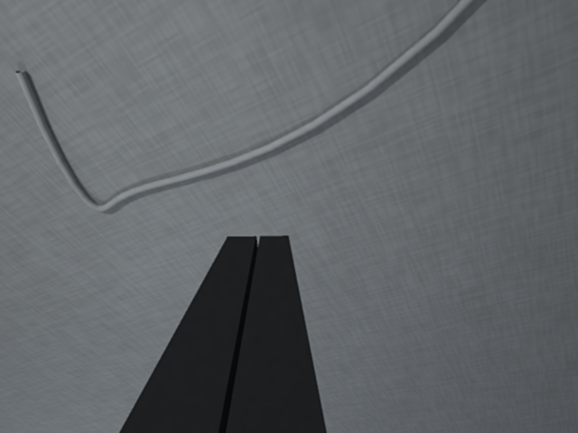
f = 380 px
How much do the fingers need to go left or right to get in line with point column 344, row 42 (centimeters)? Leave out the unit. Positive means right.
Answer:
+3.8
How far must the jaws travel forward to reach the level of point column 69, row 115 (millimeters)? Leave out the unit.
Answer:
202
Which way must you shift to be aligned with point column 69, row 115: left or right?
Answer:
left
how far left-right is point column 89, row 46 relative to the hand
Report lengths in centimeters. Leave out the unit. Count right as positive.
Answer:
-12.8
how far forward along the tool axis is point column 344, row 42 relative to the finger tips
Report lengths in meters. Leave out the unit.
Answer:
0.195
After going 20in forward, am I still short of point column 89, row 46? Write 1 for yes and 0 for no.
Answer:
0
